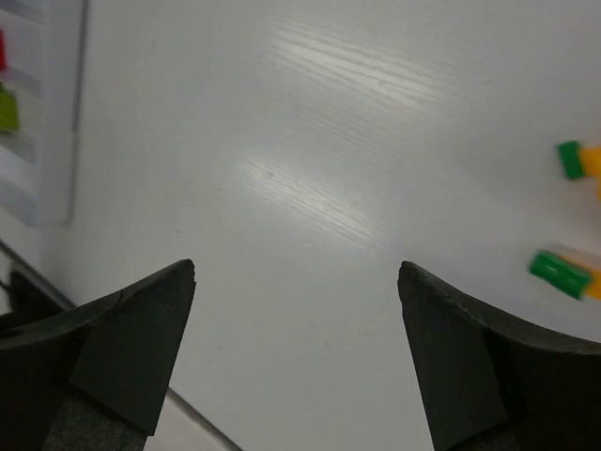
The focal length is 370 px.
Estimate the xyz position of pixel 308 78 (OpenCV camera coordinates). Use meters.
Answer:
(0.000, -0.120, 0.303)

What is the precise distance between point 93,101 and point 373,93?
1.150 ft

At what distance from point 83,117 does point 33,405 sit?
480 millimetres

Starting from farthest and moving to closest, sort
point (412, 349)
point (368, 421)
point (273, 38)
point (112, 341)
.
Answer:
point (368, 421), point (273, 38), point (412, 349), point (112, 341)

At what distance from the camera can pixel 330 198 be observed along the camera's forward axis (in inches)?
12.41

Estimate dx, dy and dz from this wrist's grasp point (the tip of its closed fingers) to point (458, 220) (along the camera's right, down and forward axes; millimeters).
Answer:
(116, -21, 120)

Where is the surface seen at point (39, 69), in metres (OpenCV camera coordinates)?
(-0.347, -0.200, 0.472)

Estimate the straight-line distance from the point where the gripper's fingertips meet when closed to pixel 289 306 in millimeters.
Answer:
218

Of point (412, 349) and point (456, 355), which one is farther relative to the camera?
point (412, 349)

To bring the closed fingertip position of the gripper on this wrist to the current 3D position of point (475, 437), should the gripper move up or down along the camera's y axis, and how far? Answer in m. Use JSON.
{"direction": "down", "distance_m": 0.029}

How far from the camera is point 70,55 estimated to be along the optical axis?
1.341 ft

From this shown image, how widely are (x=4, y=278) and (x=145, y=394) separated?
718 millimetres

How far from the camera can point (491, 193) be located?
0.255 meters

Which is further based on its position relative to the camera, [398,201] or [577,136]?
[398,201]

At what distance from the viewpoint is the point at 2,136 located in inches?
20.08

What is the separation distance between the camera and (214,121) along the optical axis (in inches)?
14.12

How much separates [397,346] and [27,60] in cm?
57.3

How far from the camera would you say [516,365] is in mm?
63

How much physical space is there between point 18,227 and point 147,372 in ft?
2.114

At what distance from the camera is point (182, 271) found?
136 mm

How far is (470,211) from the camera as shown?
0.264 metres

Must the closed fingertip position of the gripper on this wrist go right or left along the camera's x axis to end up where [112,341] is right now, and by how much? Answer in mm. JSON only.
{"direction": "left", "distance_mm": 42}

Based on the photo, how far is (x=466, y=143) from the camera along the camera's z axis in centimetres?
25.7

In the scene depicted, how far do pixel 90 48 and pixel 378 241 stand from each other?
39.9 cm

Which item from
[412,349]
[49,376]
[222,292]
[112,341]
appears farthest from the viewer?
[222,292]

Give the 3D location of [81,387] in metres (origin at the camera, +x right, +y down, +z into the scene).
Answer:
(-0.048, 0.035, 0.077)

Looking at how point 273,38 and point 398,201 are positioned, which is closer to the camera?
point 398,201
